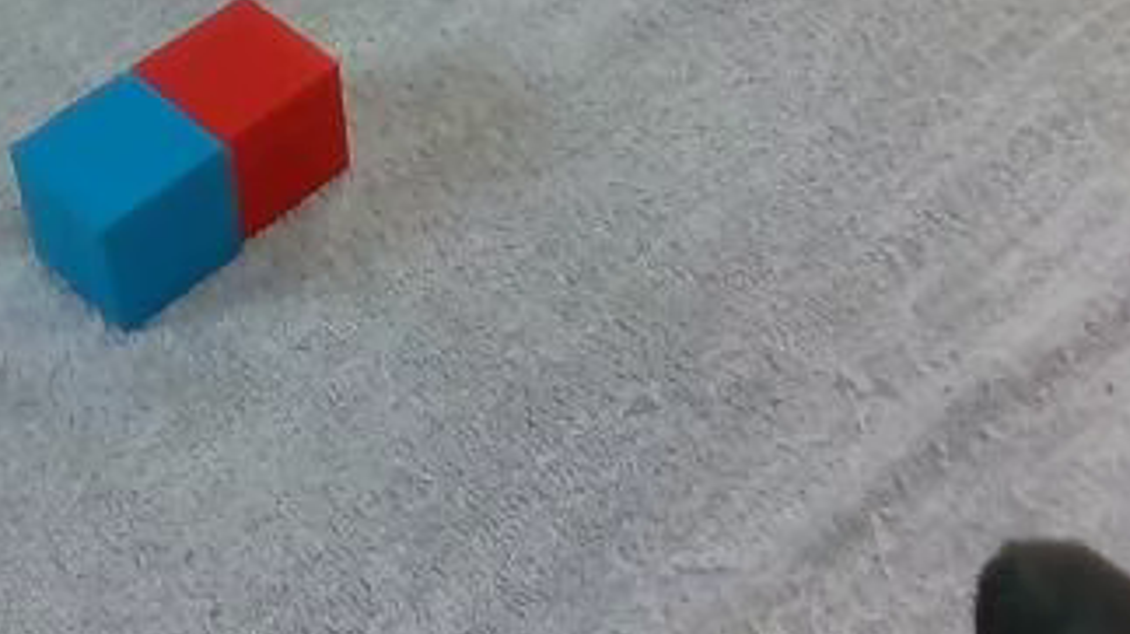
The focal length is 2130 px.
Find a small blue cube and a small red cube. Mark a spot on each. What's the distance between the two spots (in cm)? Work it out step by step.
Small blue cube: pixel (127, 190), depth ≈ 49.4 cm
Small red cube: pixel (260, 85), depth ≈ 51.4 cm
Difference in the image plane ≈ 3.9 cm
Depth difference = 51.4 - 49.4 = 2.0 cm
Total distance = √(difference in the image plane² + depth difference²) = √(3.9² + 2.0²) = 4.4 cm
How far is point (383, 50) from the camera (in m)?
0.57
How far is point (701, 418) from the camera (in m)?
0.48
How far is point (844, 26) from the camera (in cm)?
56.4
